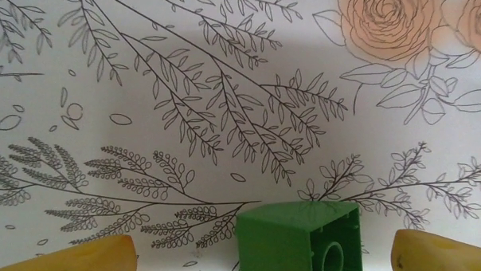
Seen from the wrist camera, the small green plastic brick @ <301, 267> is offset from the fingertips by 0.4 in right.
